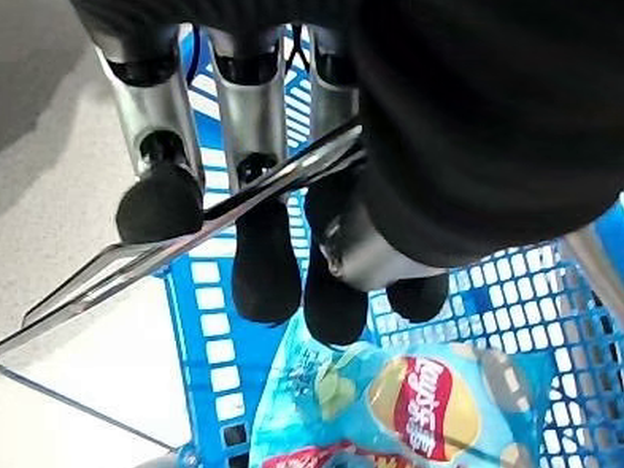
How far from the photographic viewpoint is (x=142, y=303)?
552 millimetres

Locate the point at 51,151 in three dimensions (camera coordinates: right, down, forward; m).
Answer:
(-0.324, -0.103, 0.609)

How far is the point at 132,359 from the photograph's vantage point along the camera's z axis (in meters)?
0.534

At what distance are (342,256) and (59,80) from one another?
0.661 m

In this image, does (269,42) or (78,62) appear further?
(78,62)

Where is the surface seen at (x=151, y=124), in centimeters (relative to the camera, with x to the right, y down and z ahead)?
(-3.6, -2.4, 11.1)

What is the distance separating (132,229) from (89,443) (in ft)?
1.681

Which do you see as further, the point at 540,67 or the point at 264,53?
the point at 264,53

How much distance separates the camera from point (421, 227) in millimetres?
75

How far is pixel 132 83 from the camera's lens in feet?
0.344

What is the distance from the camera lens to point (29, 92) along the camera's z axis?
0.629 meters

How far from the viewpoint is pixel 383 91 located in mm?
64

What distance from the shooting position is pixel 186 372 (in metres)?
0.247

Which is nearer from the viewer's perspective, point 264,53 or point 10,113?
point 264,53

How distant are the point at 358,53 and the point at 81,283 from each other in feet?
0.362

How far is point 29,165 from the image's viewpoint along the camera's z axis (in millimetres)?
599

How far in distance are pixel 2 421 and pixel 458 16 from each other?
24.02 inches
